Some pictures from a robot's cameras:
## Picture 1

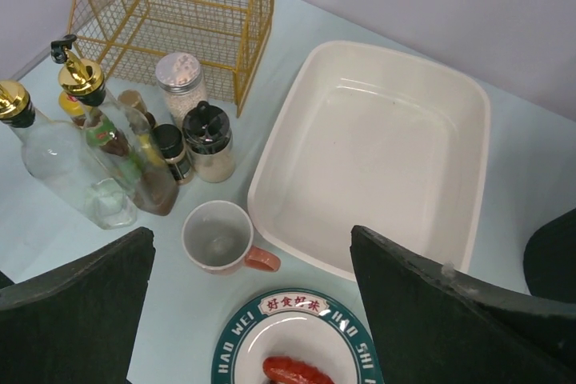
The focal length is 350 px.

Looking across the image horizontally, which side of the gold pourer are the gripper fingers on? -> right
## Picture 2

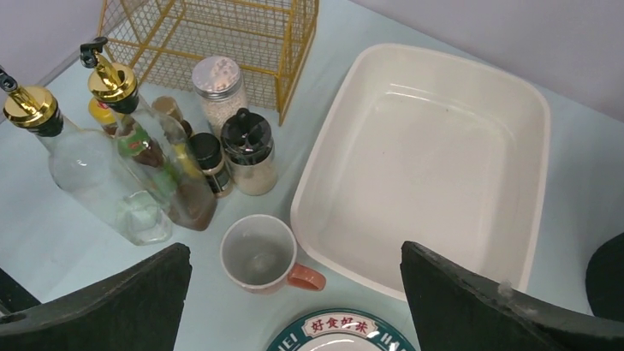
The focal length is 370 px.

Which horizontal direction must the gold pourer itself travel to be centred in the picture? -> right
